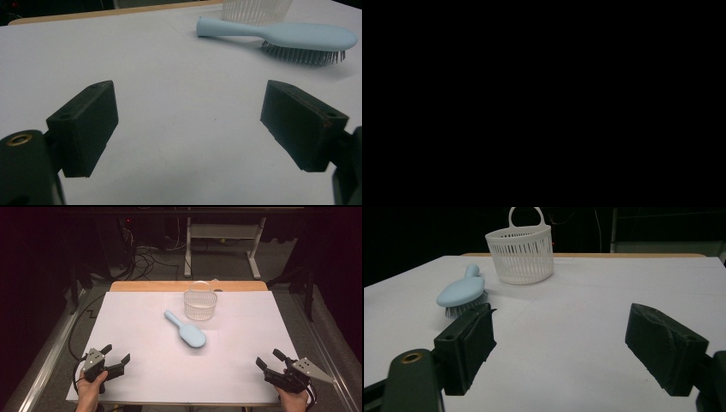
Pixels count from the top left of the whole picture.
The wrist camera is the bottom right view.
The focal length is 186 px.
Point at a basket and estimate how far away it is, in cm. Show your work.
Pixel: (520, 252)
Opposite edges: (489, 248), (551, 243)
Size in pixels = sqrt((551 - 489)**2 + (248 - 243)**2) = 62 px
Physical size ~ 12.0 cm
Depth = focal length * physical size / size in pixels = 186 * 12.0 / 62 = 36.0 cm
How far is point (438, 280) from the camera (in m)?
0.47
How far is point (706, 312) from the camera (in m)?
0.23
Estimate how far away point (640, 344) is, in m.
0.08
